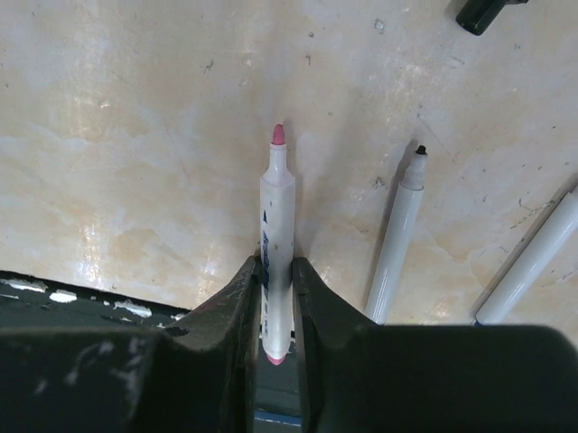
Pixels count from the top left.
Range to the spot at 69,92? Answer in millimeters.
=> About 115 millimeters
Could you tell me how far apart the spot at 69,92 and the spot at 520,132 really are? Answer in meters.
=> About 0.153 meters
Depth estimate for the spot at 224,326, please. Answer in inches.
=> About 3.2 inches
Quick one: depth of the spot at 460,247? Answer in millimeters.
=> About 145 millimeters
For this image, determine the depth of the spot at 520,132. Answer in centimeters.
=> About 12.1 centimeters
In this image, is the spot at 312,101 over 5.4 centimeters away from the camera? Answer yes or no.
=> Yes
